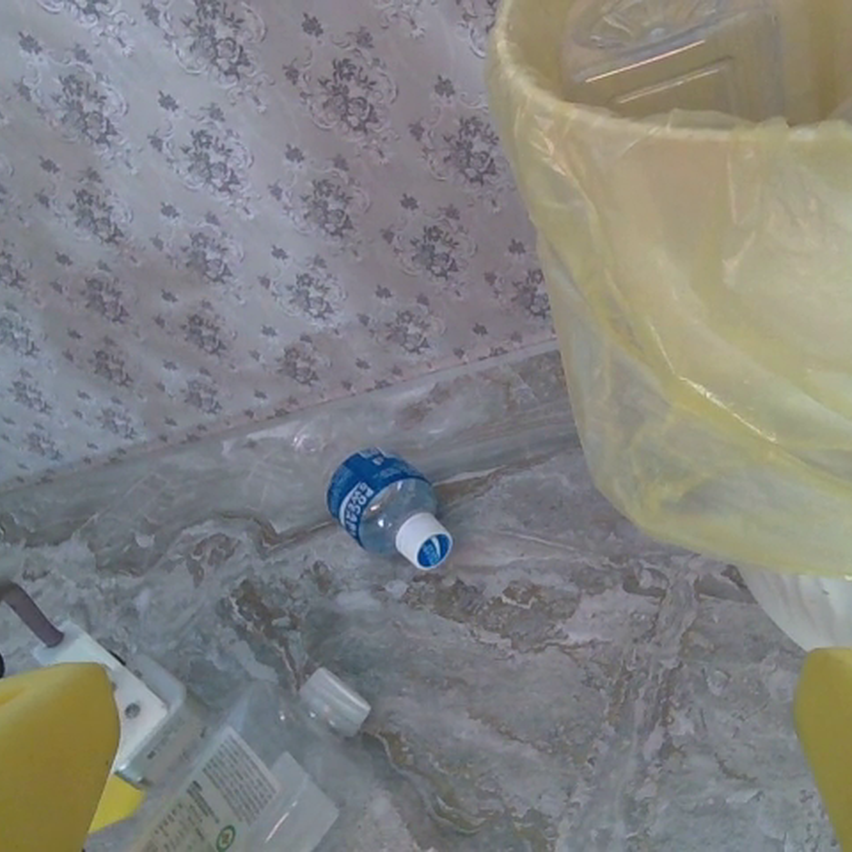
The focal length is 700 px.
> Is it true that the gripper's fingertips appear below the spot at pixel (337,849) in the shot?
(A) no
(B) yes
A
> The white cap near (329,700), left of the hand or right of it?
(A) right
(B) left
B
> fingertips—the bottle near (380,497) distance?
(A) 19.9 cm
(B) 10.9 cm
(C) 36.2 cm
C
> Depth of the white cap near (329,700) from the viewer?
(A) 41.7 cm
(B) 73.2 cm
A
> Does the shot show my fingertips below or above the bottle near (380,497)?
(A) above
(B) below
B
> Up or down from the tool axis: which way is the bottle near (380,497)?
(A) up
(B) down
B
